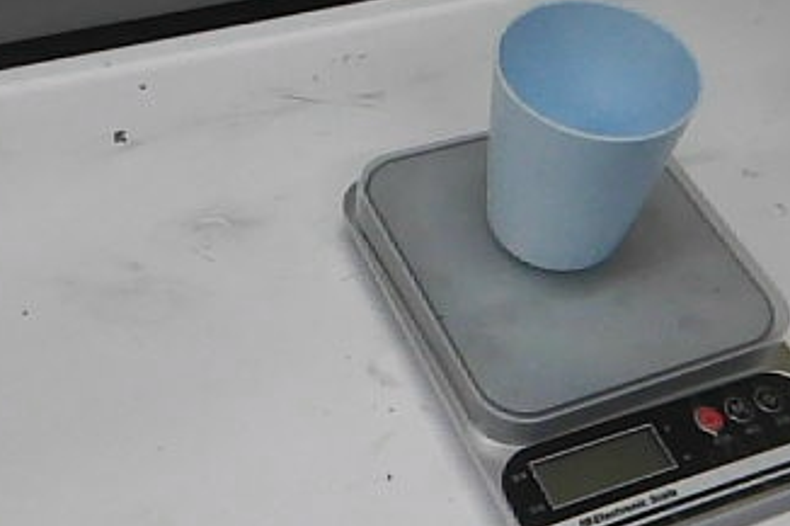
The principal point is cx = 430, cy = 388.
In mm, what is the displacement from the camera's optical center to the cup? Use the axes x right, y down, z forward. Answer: (62, -116, 458)
